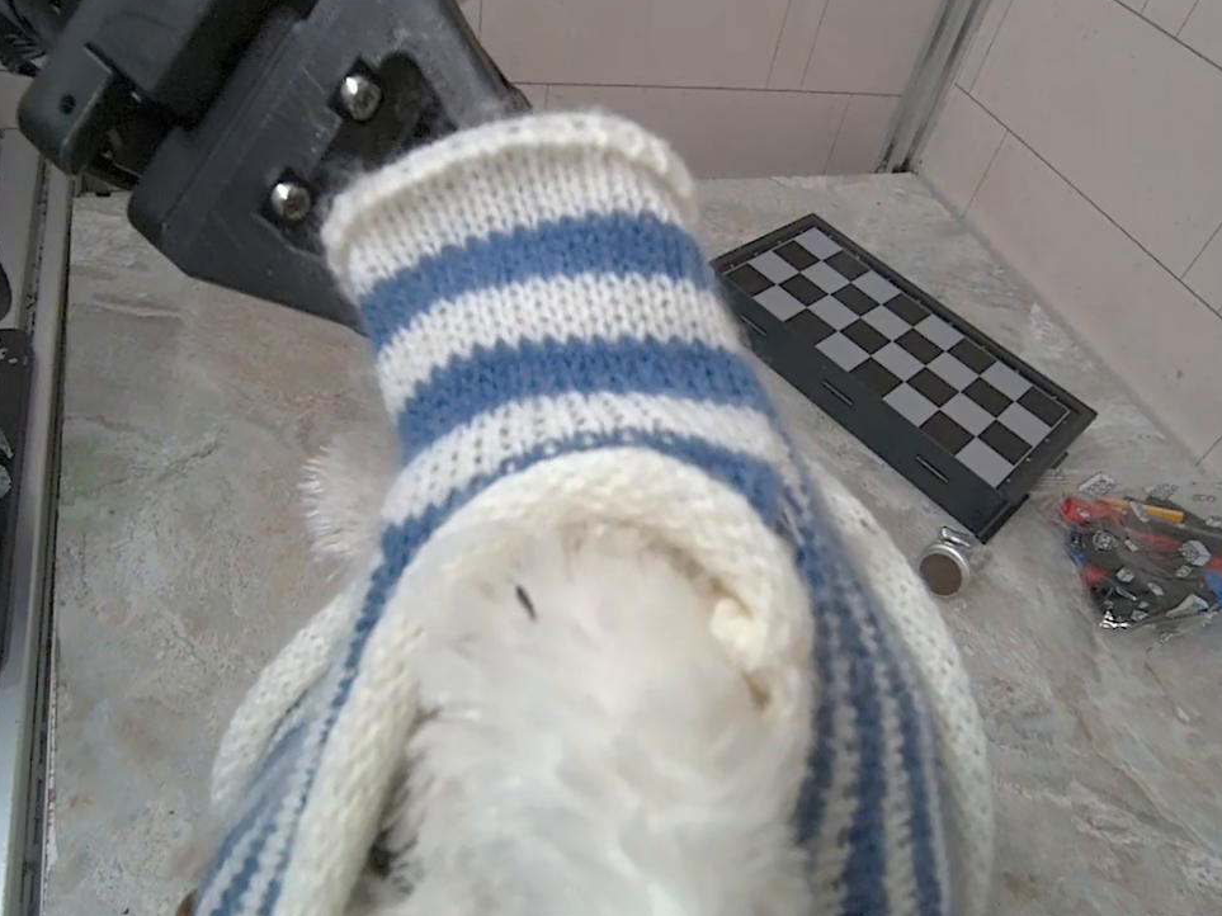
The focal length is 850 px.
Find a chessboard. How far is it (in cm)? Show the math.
Pixel: (934, 396)
Opposite edges: (751, 242), (1039, 477)
Size in pixels = √((1039 − 751)² + (477 − 242)²) = 372 px
Physical size ≈ 24.4 cm
Depth = focal length × physical size / size in pixels = 850 × 24.4 / 372 = 55.8 cm
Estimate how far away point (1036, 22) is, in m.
0.74
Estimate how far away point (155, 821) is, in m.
0.33
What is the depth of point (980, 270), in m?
0.74
